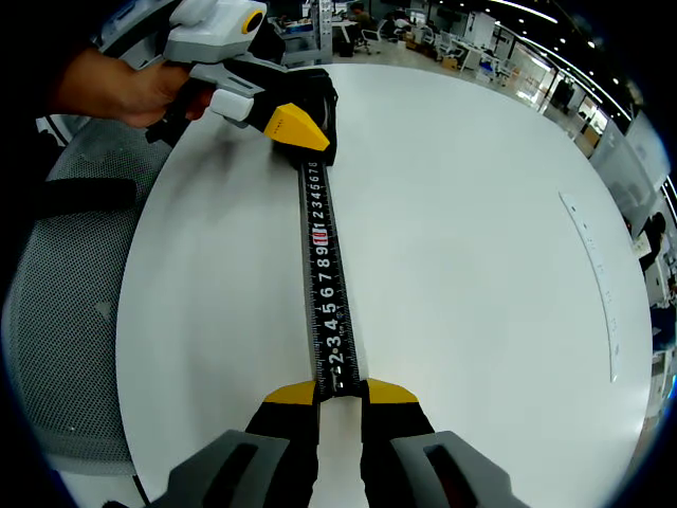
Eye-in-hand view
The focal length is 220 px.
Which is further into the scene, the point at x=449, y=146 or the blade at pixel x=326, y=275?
The point at x=449, y=146.
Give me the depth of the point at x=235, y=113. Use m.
0.124 m.
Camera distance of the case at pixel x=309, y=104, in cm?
14.8 cm.
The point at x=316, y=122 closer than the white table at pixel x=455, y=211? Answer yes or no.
Yes.
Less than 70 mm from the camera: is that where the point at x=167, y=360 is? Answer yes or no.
No.
